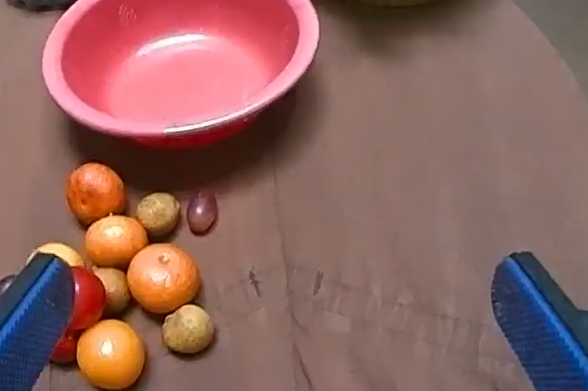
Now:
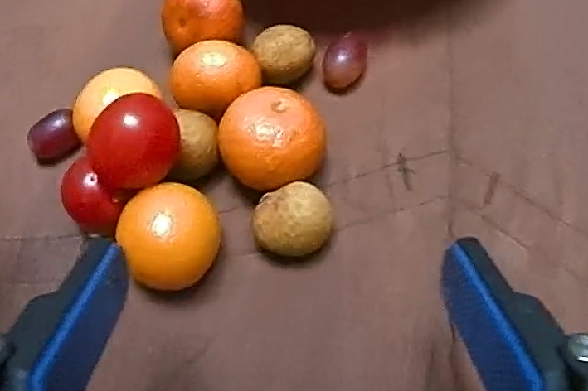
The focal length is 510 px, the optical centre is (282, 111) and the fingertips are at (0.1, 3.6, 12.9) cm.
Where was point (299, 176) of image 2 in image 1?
[186, 300]
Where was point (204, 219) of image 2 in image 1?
[132, 340]
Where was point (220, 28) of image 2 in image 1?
[111, 203]
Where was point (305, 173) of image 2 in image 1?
[190, 297]
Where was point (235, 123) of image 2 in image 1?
[138, 274]
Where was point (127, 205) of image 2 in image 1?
[79, 340]
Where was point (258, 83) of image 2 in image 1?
[146, 241]
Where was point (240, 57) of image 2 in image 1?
[131, 225]
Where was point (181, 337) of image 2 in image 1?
out of view
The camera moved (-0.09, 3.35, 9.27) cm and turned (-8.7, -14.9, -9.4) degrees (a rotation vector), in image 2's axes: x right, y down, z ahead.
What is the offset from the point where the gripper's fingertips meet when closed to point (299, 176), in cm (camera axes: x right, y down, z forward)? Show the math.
In image 1: (186, 300)
Lens distortion: too large to triangulate
Estimated depth: about 17.6 cm
Right of the camera = (x - centre x) * depth / focal length = (299 - 282) * 17.6 / 510 = 0.6 cm
Down from the camera = (y - centre y) * depth / focal length = (176 - 111) * 17.6 / 510 = 2.2 cm
From the fingertips = (right, down, depth) - fingertips = (0.6, 2.2, 17.6) - (0.1, 3.6, 12.9) = (0.5, -1.4, 4.7) cm
Between the fingers? no
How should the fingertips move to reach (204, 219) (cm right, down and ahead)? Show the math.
In image 1: (132, 340)
Lens distortion: too large to triangulate
Estimated depth: about 16.2 cm
Right of the camera = (x - centre x) * depth / focal length = (204 - 282) * 16.2 / 510 = -2.5 cm
Down from the camera = (y - centre y) * depth / focal length = (219 - 111) * 16.2 / 510 = 3.4 cm
From the fingertips = (right, down, depth) - fingertips = (-2.5, 3.4, 16.2) - (0.1, 3.6, 12.9) = (-2.6, -0.2, 3.3) cm
Between the fingers? no
